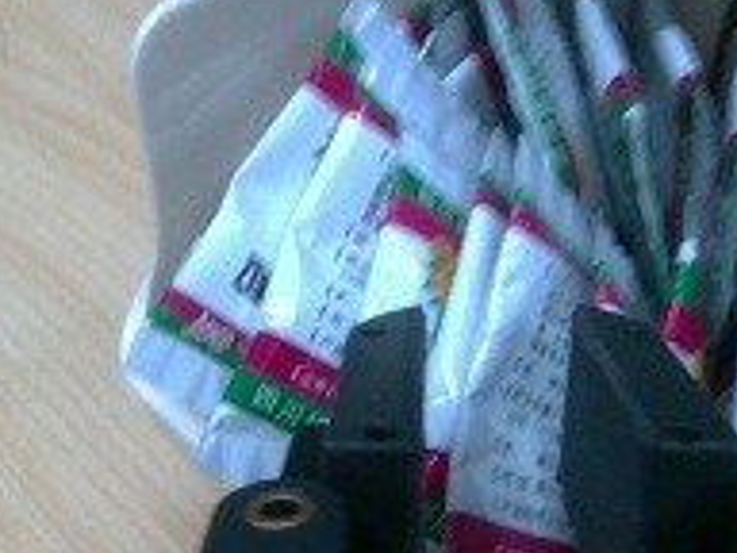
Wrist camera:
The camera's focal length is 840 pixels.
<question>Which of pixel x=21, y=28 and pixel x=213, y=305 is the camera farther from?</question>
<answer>Pixel x=21, y=28.</answer>
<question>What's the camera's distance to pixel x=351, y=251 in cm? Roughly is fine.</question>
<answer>15 centimetres.</answer>
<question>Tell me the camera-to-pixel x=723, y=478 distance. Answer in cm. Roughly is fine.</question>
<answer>7 centimetres.</answer>
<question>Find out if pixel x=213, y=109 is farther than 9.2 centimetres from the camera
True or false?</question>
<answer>True.</answer>
